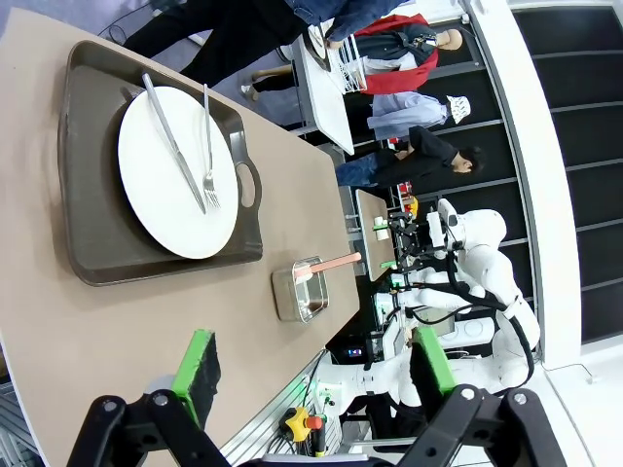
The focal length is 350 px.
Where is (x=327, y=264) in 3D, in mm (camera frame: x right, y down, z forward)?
(35, 53, 734)

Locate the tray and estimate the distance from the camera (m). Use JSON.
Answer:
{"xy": [98, 244], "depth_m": 0.345}

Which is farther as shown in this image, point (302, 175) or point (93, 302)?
point (302, 175)

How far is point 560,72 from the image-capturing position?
292.0 centimetres

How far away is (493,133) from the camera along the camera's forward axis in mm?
3477

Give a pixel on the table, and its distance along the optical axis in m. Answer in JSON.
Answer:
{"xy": [118, 332], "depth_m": 0.348}

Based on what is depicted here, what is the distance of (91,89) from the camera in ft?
1.156

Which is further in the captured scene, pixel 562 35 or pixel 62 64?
pixel 562 35

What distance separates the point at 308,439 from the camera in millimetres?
978

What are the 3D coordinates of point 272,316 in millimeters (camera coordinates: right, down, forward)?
(-76, 154, 685)

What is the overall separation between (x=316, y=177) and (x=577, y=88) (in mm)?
3725

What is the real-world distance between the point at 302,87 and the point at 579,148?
11.063ft

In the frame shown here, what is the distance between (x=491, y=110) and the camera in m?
3.442

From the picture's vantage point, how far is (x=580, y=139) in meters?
2.913

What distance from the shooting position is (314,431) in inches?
39.57

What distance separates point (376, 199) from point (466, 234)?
1.889 metres

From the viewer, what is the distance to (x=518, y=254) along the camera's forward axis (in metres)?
3.442

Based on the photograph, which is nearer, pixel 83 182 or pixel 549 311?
pixel 83 182

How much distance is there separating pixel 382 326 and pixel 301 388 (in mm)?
1195
